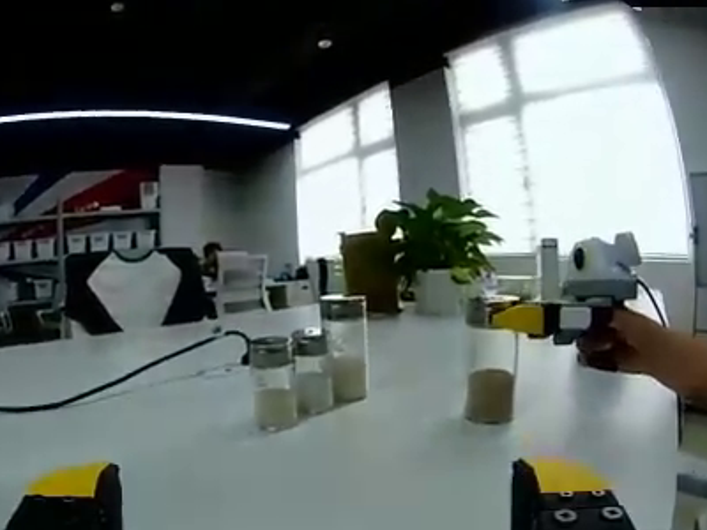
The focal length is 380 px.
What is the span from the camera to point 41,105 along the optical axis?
2.661m

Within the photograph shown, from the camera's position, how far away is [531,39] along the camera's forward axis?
2216mm

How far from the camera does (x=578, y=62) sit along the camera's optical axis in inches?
77.74

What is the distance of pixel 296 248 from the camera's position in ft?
15.581

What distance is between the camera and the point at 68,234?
12.782 feet

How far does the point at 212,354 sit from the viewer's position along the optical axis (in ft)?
2.189

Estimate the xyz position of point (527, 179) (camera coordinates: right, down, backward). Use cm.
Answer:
(127.5, -64.3, -244.9)

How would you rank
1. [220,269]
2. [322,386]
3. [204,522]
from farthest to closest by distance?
[220,269], [322,386], [204,522]

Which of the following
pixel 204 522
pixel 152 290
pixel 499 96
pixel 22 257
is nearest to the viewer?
pixel 204 522

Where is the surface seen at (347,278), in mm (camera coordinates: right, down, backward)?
(-21, 44, -1247)

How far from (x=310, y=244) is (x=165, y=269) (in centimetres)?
343.1

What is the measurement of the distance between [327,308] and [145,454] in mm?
255

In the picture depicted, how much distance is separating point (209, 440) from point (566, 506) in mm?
329

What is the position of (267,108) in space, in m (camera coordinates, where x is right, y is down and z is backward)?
(-1.022, -1.976, -4.257)

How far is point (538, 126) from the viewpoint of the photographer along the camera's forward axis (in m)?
2.328

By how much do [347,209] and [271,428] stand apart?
12.320 feet

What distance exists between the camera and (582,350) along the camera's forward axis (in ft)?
1.092

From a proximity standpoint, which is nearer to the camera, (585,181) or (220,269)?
(585,181)

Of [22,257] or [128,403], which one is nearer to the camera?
[128,403]

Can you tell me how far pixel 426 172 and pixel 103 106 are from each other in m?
3.560

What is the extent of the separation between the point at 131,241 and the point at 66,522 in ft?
17.508

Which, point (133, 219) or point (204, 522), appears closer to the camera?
point (204, 522)

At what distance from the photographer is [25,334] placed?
3.203 metres
